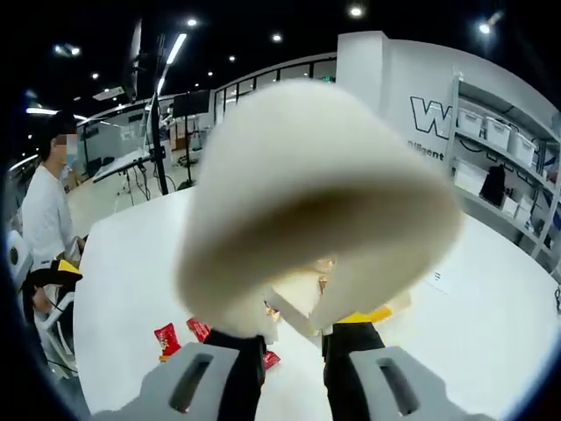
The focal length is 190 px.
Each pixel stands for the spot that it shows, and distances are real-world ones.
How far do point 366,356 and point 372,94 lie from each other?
2578mm

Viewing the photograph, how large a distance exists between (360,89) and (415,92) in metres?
0.761

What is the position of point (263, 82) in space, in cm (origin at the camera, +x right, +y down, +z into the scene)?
(-67.1, -338.7, 361.4)

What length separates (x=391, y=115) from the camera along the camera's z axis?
1915 mm

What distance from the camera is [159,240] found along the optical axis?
0.317 m

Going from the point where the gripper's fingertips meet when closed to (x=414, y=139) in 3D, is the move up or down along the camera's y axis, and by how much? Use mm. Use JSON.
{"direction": "up", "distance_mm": 1080}

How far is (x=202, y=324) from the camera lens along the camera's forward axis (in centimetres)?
17.5

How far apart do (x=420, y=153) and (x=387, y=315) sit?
96.94 inches

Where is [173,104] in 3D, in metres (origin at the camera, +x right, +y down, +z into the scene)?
(-1.588, -1.561, 1.788)

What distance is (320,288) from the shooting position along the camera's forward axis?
245 millimetres

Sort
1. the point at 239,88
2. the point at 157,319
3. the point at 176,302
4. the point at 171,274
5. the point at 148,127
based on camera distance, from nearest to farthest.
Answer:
the point at 157,319, the point at 176,302, the point at 171,274, the point at 148,127, the point at 239,88

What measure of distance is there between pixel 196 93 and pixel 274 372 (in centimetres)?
280.8

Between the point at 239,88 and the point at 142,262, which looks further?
the point at 239,88

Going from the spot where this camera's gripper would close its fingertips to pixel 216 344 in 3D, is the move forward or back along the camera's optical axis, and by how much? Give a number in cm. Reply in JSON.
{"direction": "back", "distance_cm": 6.9}

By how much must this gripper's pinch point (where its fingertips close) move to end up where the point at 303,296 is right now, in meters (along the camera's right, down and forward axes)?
(0.005, 0.042, 0.093)

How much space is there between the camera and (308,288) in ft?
0.782

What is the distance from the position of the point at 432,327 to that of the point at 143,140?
0.988 metres

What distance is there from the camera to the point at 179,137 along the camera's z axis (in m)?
3.548

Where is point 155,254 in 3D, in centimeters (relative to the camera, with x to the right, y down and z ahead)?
(-25.8, 6.8, 28.1)

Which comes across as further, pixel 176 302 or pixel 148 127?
pixel 148 127

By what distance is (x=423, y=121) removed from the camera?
1640 mm

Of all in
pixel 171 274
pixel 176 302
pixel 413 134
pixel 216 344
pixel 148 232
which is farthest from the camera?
pixel 413 134

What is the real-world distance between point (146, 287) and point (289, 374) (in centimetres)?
24.6

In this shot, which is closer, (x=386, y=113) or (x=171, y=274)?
(x=171, y=274)

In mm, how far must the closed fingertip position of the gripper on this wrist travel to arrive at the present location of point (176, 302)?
201

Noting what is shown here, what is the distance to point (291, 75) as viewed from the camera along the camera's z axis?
3.093 meters

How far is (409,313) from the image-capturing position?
208 mm
